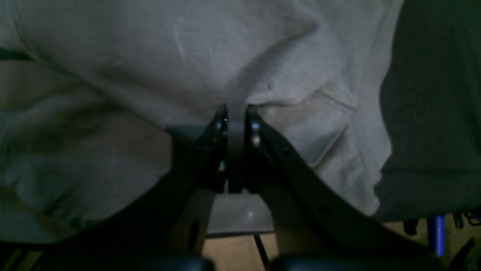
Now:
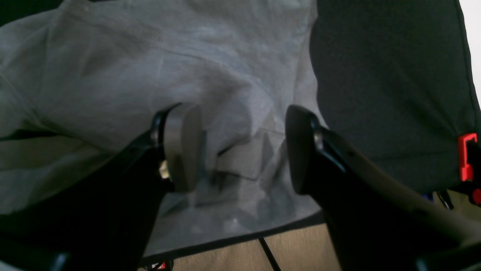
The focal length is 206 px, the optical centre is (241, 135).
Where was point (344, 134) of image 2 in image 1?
[394, 136]
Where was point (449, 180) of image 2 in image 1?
[473, 202]
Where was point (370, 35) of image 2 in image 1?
[463, 19]
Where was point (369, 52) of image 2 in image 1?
[454, 41]
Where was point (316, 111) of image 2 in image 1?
[373, 103]
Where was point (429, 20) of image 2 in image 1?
out of view
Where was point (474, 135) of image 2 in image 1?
out of view
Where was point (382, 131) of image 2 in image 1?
[434, 140]
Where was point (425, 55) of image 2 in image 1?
out of view
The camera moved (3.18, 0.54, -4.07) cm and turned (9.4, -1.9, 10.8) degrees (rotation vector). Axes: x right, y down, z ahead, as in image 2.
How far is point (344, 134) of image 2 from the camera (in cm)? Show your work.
In image 1: (394, 136)
Lens distortion: small
With the camera's turn undone = (394, 136) rotated by (-9.4, 1.9, -10.8) degrees = (406, 140)
Disparity in x = 406 − 344 = 62 px
Pixels from centre = 406 − 241 = 165 px
Depth = (focal length × move right − pixels from centre × move ahead) / disparity = (206 × 3.18 − 165 × (-4.07)) / 62 = (655.08 − (-671.55)) / 62 = 1326.63 / 62 = 21.4 cm
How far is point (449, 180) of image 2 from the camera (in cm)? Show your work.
In image 1: (473, 202)
Lens distortion: too large to triangulate
Depth ≈ 24.5 cm
